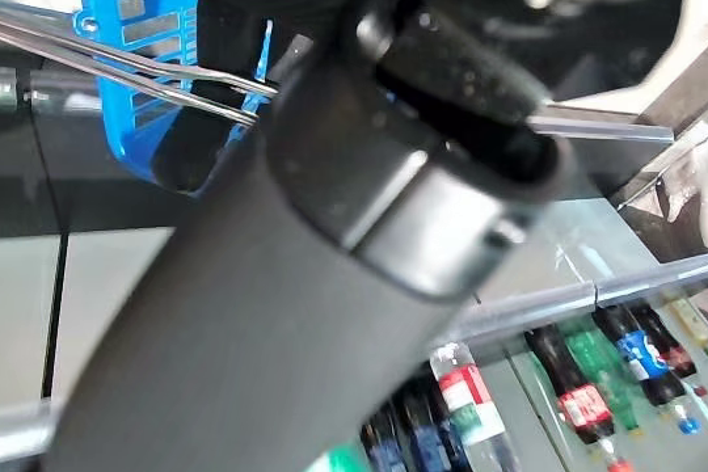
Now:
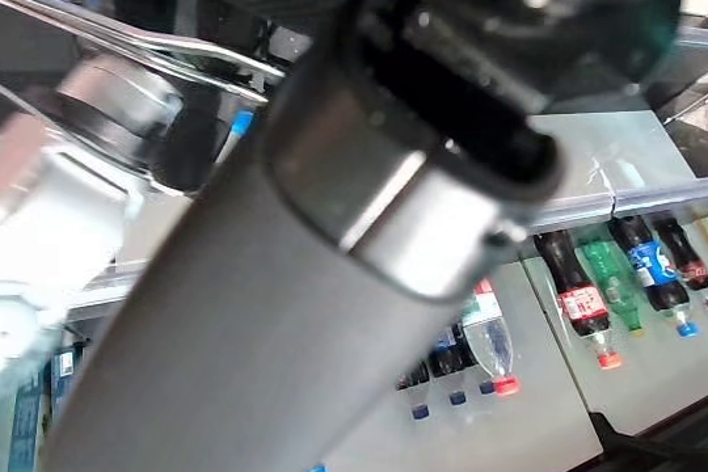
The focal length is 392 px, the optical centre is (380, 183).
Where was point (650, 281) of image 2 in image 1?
[644, 374]
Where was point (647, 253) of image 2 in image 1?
[635, 344]
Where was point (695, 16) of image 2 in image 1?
[629, 114]
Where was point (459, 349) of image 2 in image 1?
[455, 471]
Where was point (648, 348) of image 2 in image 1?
[650, 450]
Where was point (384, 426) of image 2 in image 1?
out of view
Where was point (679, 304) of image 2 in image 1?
[676, 398]
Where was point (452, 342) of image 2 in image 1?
[448, 466]
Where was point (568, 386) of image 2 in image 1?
out of view
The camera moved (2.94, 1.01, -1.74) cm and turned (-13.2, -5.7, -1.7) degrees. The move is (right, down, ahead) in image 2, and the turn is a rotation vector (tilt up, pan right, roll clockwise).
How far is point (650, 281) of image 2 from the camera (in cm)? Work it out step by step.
Same point in image 1: (644, 374)
Lens distortion: small
Corrected for the turn = (644, 374) rotated by (13.2, 5.7, 1.7) degrees = (674, 289)
Disparity in x = 674 - 650 = 24 px
Pixels from centre = 674 - 380 = 294 px
Depth = (focal length * move right - pixels from centre * move ahead) / disparity = (392 * 2.94 - 294 * (-1.74)) / 24 = (1152.48 - (-511.56)) / 24 = 1664.04 / 24 = 69.3 cm
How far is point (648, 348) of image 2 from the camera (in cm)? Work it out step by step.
Same point in image 1: (650, 450)
Lens distortion: small
Corrected for the turn = (650, 450) rotated by (13.2, 5.7, 1.7) degrees = (667, 355)
Disparity in x = 667 - 648 = 19 px
Pixels from centre = 667 - 380 = 287 px
Depth = (focal length * move right - pixels from centre * move ahead) / disparity = (392 * 2.94 - 287 * (-1.74)) / 19 = (1152.48 - (-499.38)) / 19 = 1651.86 / 19 = 86.9 cm
